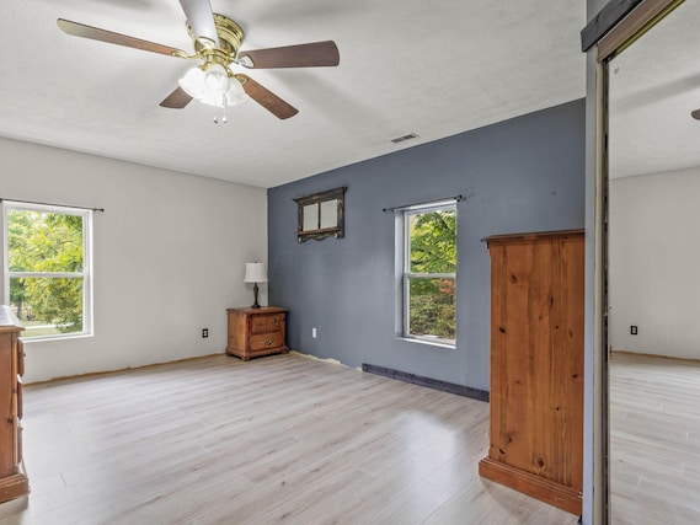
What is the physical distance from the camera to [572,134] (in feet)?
9.37

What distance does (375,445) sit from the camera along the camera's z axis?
2.53m

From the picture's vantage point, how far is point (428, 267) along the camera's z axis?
3980 mm

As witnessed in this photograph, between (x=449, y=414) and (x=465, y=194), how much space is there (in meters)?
1.92

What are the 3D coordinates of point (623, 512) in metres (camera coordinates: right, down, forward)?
(1.22, 1.12, 1.70)

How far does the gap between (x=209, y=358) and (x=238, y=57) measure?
402cm

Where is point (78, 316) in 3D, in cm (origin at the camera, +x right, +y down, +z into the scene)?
(-297, 59, 420)

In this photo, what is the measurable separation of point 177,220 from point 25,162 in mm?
1548

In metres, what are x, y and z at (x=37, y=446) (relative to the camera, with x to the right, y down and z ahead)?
(-2.06, 1.22, 2.53)

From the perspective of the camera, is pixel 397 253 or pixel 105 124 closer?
pixel 105 124

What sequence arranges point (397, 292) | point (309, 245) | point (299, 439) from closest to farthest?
1. point (299, 439)
2. point (397, 292)
3. point (309, 245)

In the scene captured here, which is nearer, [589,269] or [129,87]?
[589,269]

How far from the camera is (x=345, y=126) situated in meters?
3.39

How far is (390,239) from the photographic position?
4.16 metres

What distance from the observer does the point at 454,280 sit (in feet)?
12.2

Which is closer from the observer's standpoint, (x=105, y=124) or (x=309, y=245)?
(x=105, y=124)

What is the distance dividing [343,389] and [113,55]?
316cm

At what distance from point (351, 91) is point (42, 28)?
179 centimetres

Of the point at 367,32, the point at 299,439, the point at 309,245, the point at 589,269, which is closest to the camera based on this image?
the point at 589,269

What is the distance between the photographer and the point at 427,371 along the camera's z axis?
3.79 meters

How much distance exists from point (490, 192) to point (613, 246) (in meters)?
1.94

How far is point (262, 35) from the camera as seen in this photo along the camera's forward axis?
209 cm

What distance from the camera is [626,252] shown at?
1557mm
